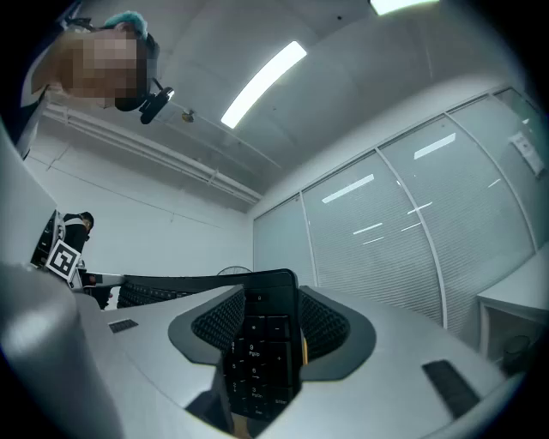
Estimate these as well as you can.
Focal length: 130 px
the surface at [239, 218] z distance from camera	2.0 m
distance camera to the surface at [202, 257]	1.4 m
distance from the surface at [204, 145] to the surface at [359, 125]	2.1 m
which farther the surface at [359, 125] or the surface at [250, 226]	the surface at [250, 226]
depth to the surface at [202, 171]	1.5 m
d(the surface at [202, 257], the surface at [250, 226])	0.8 m
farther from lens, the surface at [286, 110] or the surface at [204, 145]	the surface at [204, 145]
